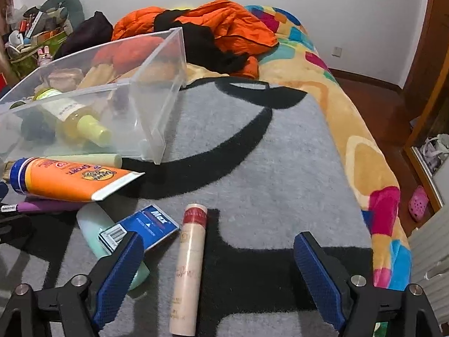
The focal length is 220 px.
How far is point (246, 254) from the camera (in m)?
0.14
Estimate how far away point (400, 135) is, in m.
1.20
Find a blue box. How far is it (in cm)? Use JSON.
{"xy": [146, 226], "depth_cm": 13.5}
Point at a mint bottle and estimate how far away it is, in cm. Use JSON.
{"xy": [90, 226], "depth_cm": 13.2}
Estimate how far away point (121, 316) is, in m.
0.11
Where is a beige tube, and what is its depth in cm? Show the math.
Pixel: (189, 269)
Opposite edges: (176, 269), (202, 271)
Span in the image = sqrt((202 - 176)**2 + (271 - 269)**2) = 26 px
Real span ~ 1.5 cm
Depth = focal length * real span / span in the image = 220 * 1.5 / 26 = 12.7 cm
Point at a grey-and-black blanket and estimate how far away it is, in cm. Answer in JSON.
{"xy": [257, 161], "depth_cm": 17.5}
